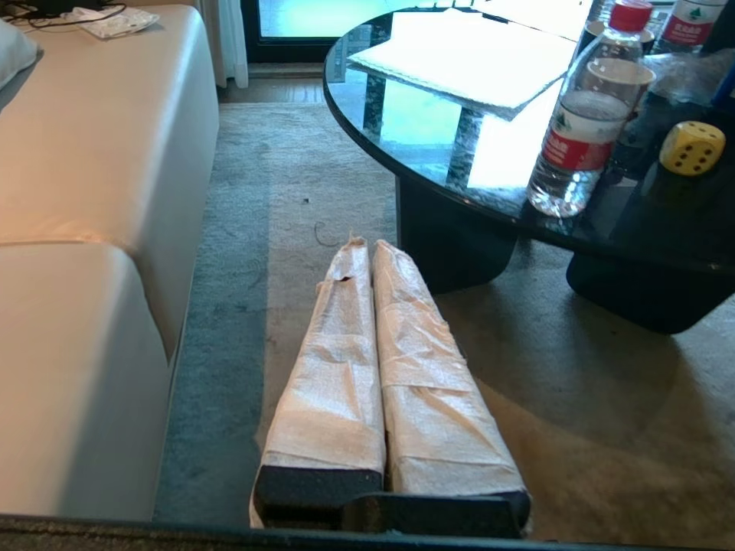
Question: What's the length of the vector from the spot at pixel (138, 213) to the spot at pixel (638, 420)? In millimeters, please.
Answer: about 874 millimeters

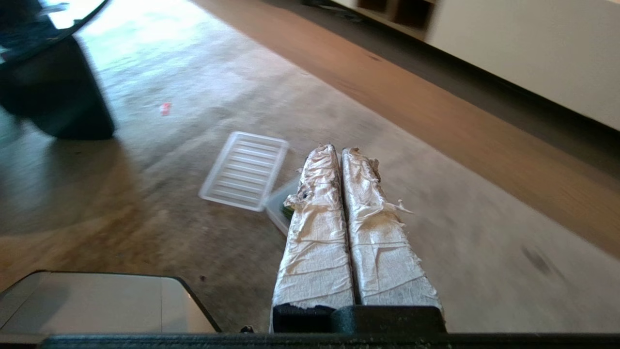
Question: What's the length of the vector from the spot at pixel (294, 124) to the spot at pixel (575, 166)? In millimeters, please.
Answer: about 916 millimeters

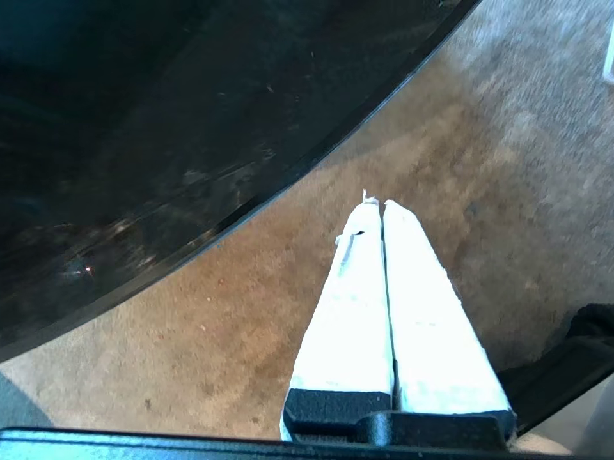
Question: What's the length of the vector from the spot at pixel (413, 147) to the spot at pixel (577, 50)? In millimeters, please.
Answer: about 256 millimeters

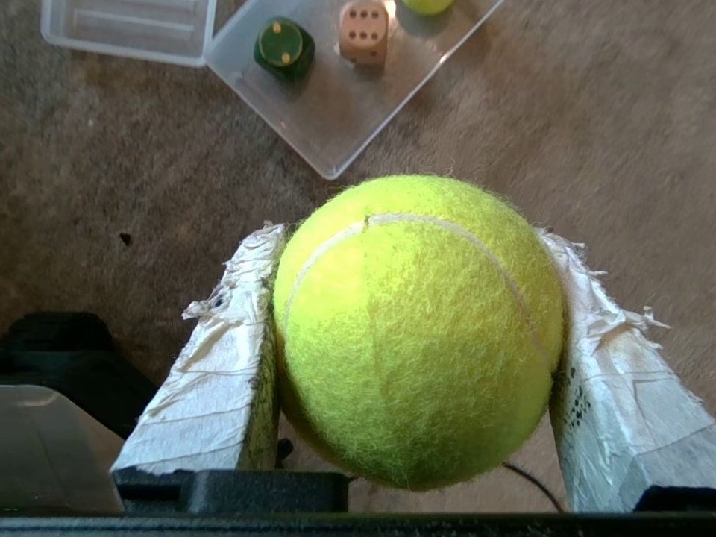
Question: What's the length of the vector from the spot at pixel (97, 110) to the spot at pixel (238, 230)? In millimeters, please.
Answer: about 208 millimeters

